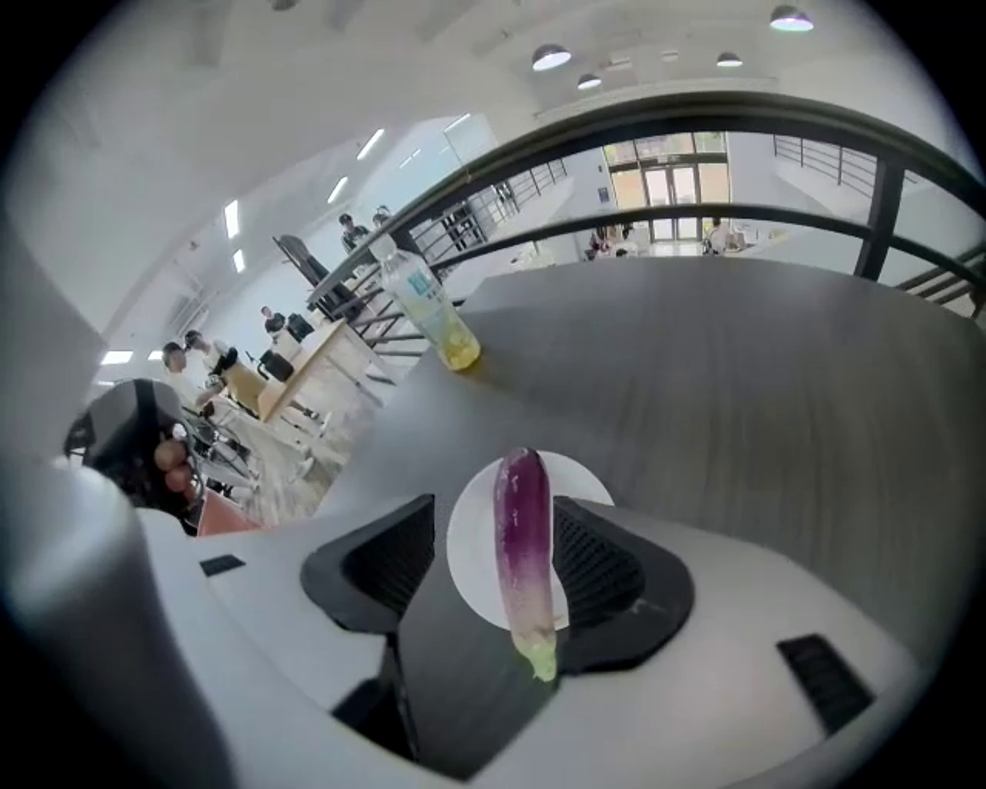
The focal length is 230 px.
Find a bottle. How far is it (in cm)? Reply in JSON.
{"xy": [429, 313], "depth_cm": 29.1}
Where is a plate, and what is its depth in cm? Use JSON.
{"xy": [472, 540], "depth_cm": 18.4}
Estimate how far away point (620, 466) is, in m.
0.18
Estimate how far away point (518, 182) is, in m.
3.83
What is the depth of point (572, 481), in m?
0.18
